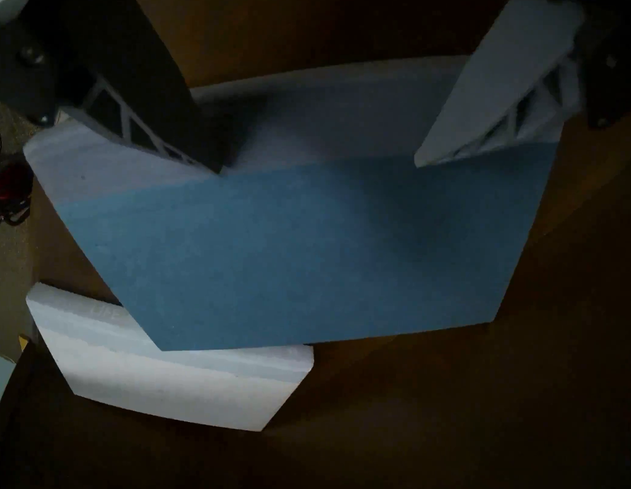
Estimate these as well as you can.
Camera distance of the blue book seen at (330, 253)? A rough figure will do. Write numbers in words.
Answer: Fifteen centimetres.
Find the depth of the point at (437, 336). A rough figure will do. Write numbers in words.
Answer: Twenty-three centimetres.
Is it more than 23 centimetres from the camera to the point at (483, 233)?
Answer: No.
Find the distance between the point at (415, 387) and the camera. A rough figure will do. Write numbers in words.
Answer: Twenty-two centimetres.
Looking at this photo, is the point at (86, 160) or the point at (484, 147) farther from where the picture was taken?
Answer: The point at (86, 160).
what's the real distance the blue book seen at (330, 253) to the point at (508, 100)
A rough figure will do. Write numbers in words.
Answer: Ten centimetres.
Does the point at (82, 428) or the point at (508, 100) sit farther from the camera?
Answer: The point at (82, 428).
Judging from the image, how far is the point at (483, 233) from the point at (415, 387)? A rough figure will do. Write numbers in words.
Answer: Fourteen centimetres.
